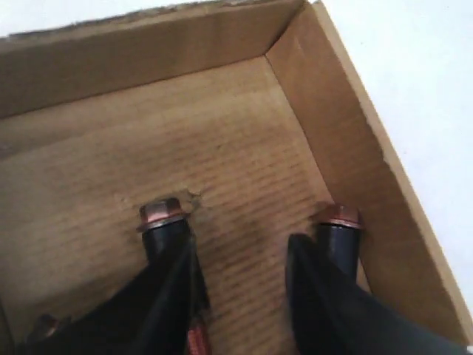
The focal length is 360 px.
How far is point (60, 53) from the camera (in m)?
0.118
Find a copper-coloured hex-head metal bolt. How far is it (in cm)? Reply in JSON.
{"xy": [158, 212], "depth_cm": 13.2}
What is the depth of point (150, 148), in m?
0.152
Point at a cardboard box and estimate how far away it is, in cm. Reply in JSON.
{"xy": [235, 103], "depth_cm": 16.9}
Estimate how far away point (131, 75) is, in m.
0.146
